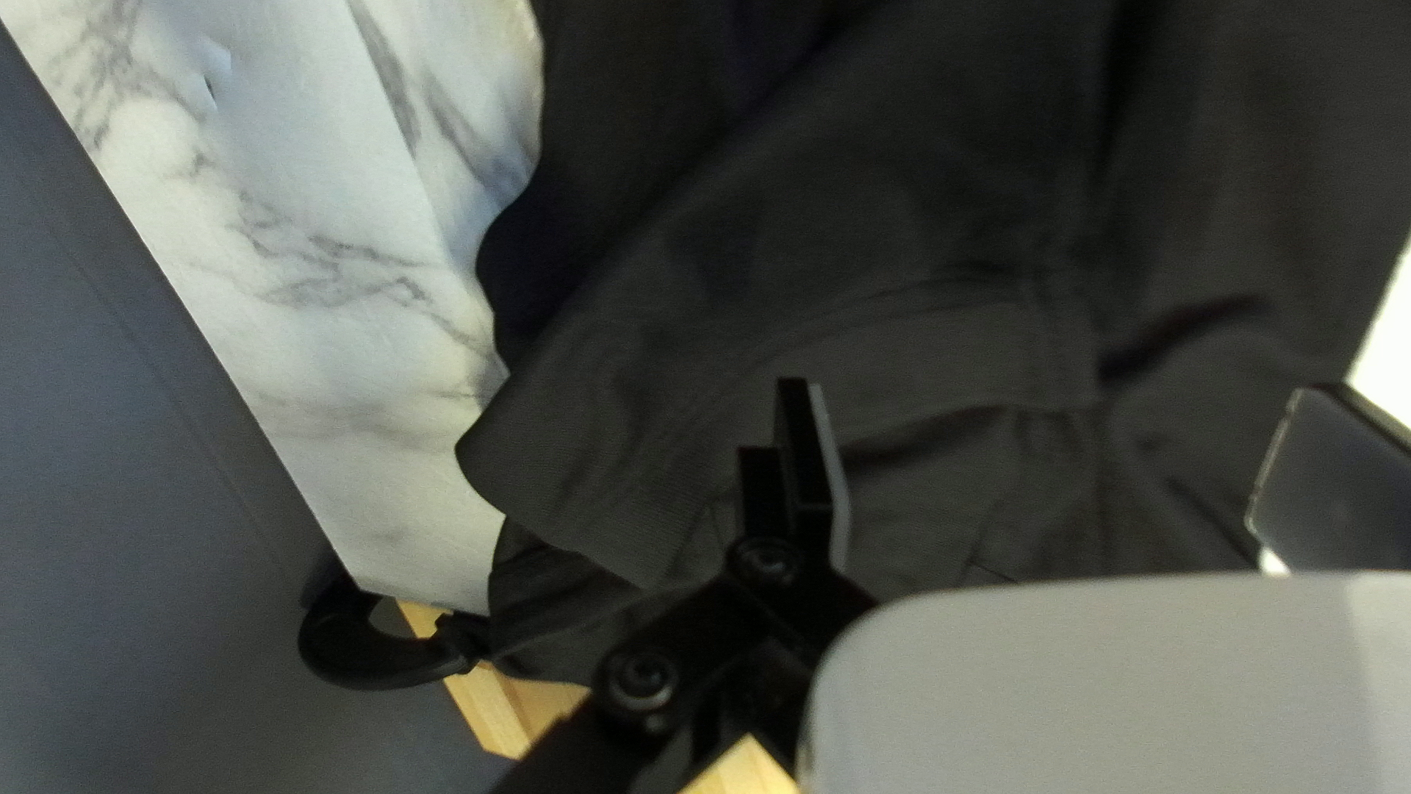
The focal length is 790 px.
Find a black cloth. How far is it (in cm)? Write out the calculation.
Position in the image: (1026, 216)
Opposite edges: (498, 341), (1359, 341)
Apparent span = 1359 - 498 = 861 px
Physical span ≈ 20.6 cm
Depth = focal length × physical span / apparent span = 790 × 20.6 / 861 = 18.9 cm
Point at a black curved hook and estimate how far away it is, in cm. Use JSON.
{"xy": [355, 657], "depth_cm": 40.5}
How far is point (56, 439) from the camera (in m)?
0.327
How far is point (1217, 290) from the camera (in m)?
0.171
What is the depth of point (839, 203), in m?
0.185
